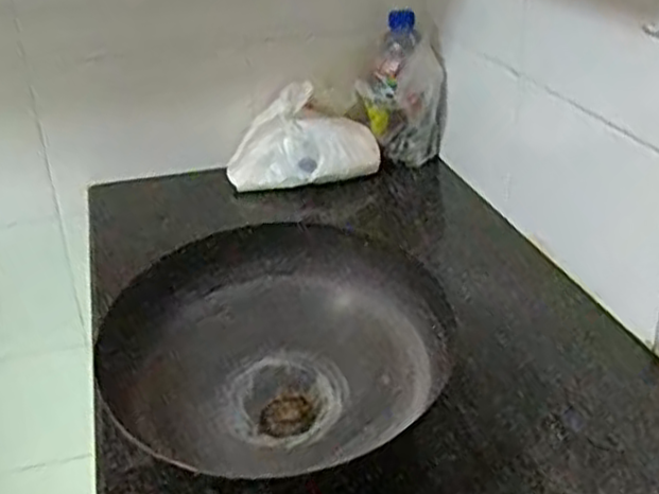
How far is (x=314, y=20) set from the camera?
1.485 metres

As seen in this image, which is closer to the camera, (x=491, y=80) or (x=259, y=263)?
(x=259, y=263)

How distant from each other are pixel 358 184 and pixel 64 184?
48.2 centimetres

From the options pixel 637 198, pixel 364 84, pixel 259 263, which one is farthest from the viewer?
pixel 364 84

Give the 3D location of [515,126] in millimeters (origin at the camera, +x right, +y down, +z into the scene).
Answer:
(266, -173, 1143)

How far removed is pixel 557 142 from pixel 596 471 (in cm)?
56.0

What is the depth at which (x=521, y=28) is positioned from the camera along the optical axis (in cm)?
104.3

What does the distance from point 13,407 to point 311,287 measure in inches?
34.28

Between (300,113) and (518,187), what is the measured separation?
0.340 m

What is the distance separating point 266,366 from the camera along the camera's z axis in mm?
797

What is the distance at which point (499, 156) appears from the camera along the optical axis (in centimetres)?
117.5

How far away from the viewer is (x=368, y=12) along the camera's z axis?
1495mm

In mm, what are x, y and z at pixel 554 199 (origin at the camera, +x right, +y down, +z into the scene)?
(327, -69, 1161)

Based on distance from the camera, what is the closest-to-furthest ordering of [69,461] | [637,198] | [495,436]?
1. [495,436]
2. [637,198]
3. [69,461]

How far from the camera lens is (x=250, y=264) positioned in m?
0.819

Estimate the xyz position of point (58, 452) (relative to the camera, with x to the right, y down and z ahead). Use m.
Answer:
(-0.513, 0.389, 1.499)

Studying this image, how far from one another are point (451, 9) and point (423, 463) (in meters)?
0.711

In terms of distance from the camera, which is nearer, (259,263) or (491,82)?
(259,263)

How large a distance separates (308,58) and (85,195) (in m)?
0.537

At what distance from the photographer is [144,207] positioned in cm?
117.8

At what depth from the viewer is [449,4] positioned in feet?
3.683

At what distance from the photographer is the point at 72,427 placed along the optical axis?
4.899 ft

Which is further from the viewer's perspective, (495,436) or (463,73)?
(463,73)
